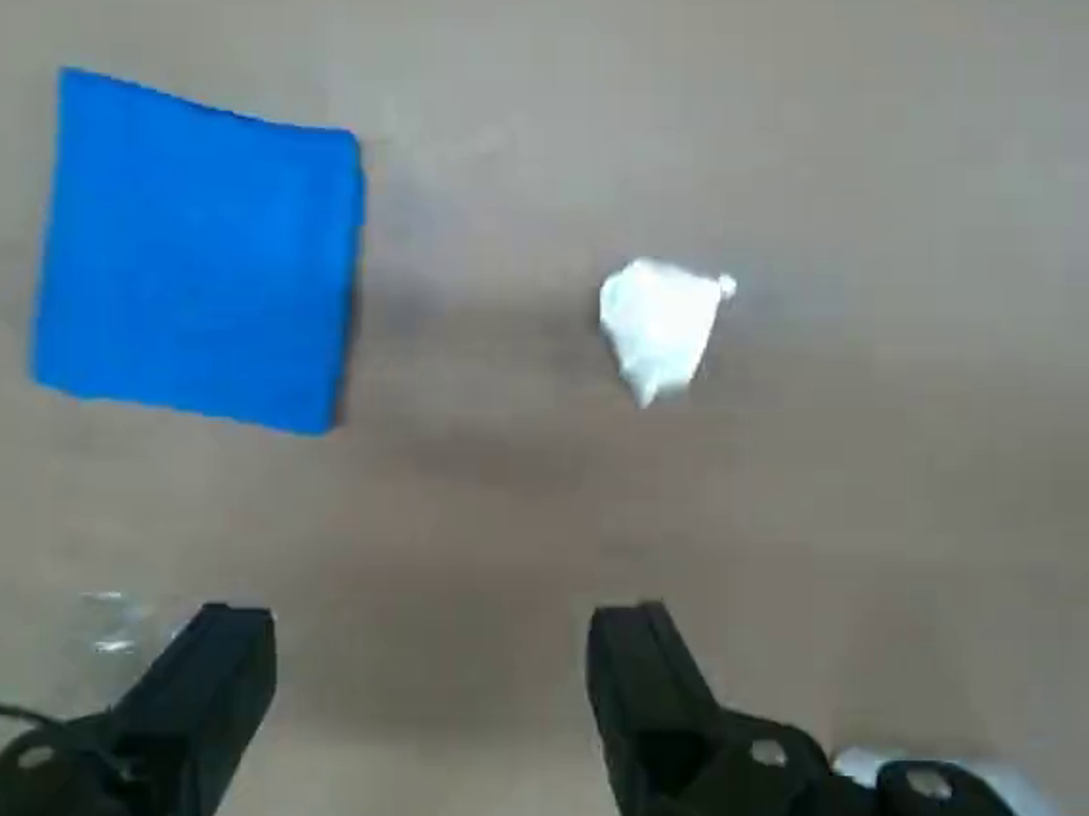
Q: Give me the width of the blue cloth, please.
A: approx. 17.8 cm
